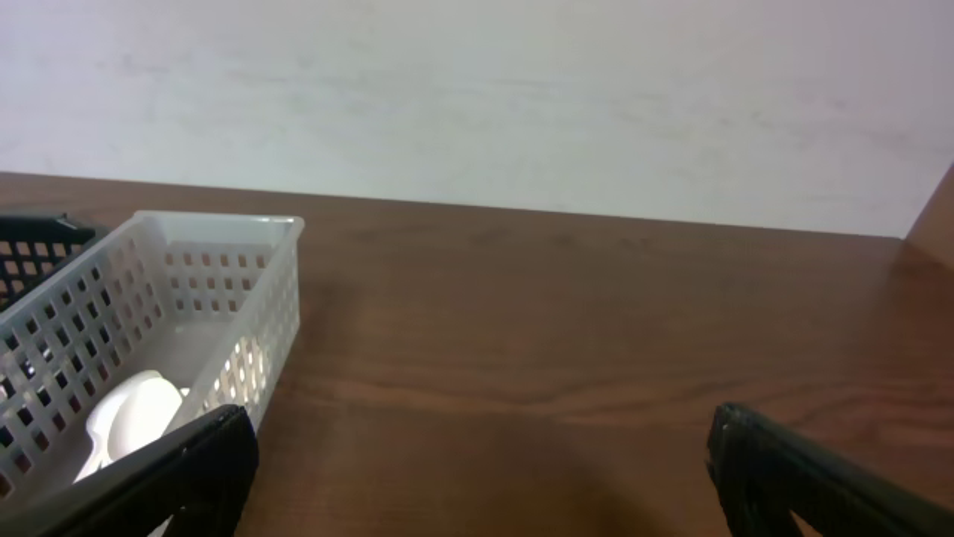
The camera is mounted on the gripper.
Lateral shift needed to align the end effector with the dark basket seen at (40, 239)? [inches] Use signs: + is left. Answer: +11.8
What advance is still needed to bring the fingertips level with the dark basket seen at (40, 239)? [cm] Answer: 23.3
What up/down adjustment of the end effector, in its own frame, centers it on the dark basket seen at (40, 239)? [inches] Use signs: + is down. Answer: +1.9
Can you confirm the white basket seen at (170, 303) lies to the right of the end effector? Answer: no
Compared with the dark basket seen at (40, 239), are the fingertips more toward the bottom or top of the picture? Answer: bottom
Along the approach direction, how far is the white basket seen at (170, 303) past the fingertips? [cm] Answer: 25.4
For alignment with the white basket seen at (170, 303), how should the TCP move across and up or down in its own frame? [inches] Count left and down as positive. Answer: +9.3, +4.3
